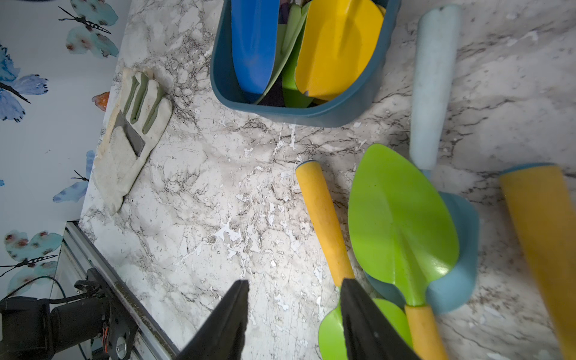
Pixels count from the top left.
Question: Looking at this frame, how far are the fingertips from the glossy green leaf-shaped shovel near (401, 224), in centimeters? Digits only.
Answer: 10.5

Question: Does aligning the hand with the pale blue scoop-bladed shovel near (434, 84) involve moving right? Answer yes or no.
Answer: Yes

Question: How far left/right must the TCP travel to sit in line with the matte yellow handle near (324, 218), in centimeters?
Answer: 2.9 to the right

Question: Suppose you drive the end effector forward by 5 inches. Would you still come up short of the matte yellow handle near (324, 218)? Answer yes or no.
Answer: No

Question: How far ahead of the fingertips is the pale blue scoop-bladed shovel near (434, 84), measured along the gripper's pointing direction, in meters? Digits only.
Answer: 0.087

